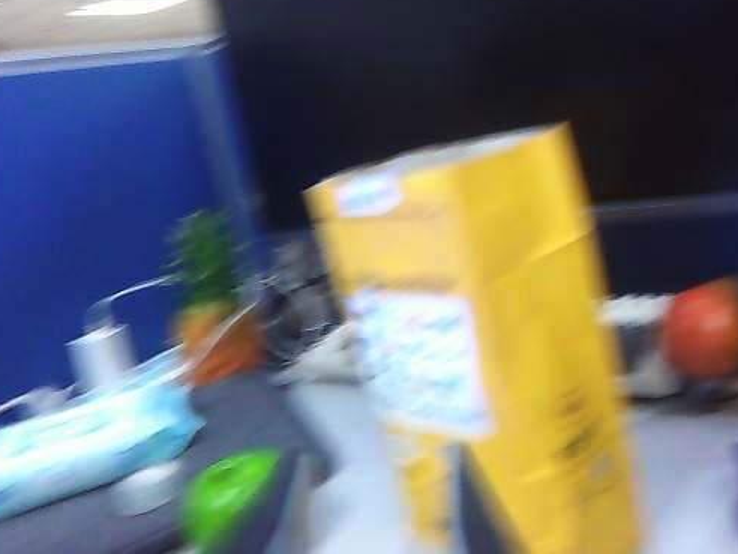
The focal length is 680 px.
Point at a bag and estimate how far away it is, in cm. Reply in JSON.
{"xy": [480, 331], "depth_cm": 38.4}
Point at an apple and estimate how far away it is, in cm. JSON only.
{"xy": [233, 494], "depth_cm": 50.0}
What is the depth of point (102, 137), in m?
0.935
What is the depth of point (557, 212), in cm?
41.8
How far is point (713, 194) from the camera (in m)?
0.590
